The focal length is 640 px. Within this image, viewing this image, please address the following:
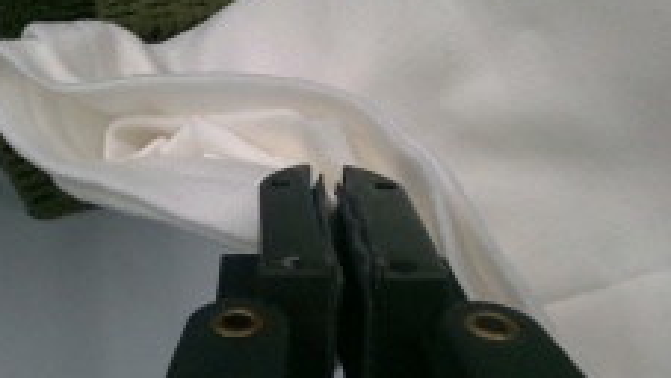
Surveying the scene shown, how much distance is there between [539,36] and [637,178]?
0.04 metres

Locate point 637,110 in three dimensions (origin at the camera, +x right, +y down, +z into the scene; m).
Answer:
(0.065, -0.017, 0.148)

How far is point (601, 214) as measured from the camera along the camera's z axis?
0.15m

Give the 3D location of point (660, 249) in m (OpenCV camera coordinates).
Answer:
(0.070, 0.013, 0.150)

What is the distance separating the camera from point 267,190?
97 mm

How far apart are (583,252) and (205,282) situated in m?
0.22

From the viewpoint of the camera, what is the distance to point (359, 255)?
85mm

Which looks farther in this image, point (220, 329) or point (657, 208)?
point (657, 208)

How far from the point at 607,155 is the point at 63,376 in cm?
25.6

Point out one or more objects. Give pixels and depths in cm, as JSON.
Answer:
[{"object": "cloth", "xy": [554, 69], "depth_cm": 15.2}]

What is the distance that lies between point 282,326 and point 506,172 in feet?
0.33

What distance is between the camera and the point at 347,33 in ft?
0.52

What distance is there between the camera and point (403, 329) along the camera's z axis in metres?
0.08

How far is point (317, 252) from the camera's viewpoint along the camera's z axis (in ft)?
0.27

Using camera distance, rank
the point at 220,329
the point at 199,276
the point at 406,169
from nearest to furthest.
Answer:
the point at 220,329 < the point at 406,169 < the point at 199,276

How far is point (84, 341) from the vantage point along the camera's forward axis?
30.4 centimetres

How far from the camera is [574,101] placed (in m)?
0.15

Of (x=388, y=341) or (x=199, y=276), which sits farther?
(x=199, y=276)
